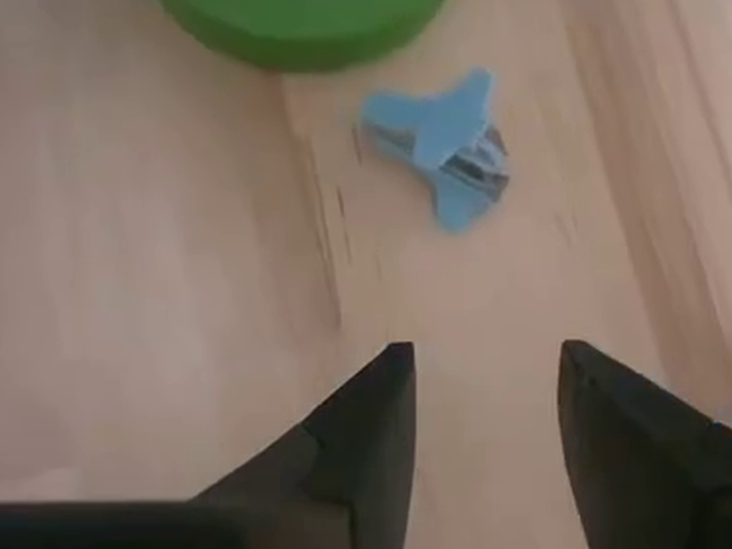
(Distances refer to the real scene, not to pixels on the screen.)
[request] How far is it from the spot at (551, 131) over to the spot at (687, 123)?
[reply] Around 5.8cm.
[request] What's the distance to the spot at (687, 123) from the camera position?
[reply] Around 24.3cm.
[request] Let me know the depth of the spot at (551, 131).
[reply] Around 24.0cm.
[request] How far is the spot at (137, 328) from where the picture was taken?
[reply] Around 22.1cm.
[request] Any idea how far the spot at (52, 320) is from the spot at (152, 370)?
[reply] Around 3.6cm.
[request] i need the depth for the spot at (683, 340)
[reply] Around 22.9cm.
